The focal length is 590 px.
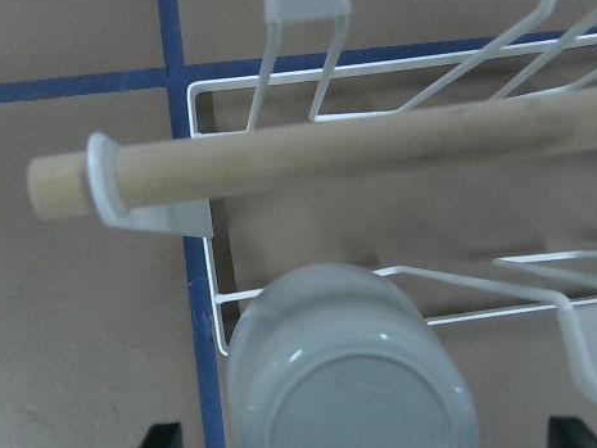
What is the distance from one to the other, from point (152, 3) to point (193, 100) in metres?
0.055

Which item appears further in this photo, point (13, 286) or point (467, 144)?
point (13, 286)

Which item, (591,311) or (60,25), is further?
(60,25)

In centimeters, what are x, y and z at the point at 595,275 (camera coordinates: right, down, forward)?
(14.9, 2.6, 29.3)

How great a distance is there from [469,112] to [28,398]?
26.0 centimetres

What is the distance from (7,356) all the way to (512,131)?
26.6 cm

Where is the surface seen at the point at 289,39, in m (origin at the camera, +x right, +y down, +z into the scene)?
(-0.004, -0.093, 0.299)

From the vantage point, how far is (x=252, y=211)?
0.968ft

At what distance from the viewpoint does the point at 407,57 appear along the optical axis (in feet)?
0.975

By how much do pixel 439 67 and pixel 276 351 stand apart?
20.6 centimetres

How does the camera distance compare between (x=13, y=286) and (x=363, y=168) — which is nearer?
(x=363, y=168)

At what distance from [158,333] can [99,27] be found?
0.155 meters

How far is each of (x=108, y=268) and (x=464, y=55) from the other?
20.6cm

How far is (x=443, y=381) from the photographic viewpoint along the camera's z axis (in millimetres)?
136

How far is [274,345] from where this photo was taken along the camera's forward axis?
0.143 metres

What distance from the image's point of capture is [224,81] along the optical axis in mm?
290

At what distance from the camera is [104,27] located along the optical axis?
0.982 feet

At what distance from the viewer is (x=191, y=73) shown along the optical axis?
29.8 centimetres

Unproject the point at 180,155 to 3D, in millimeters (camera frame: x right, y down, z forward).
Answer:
(-24, -14, 123)

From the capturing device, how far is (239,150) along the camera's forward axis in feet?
0.406

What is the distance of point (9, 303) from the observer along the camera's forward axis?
0.965 ft
